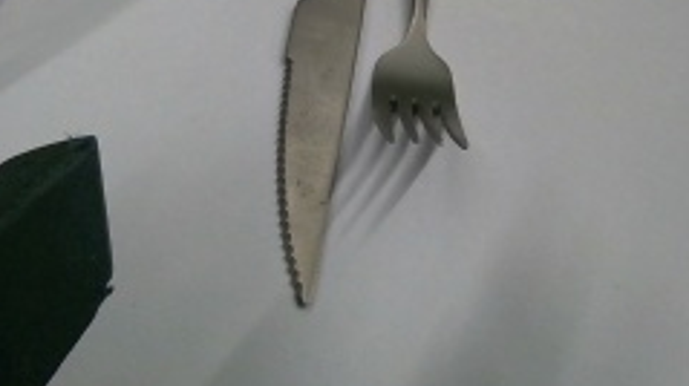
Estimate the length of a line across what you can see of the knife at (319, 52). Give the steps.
Actual span ≈ 2.0 cm
Opposite edges: (286, 46), (354, 59)
Span in pixels = sqrt((354 - 286)^2 + (59 - 46)^2) = 69 px
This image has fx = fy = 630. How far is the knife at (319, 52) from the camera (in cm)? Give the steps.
Depth = focal length * actual span / span in pixels = 630 * 2.0 / 69 = 18.3 cm
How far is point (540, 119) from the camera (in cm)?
17.9
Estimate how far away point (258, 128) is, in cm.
16.4
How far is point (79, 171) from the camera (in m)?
0.08
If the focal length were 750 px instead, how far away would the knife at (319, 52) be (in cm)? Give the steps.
Depth = focal length * actual span / span in pixels = 750 * 2.0 / 69 = 21.7 cm
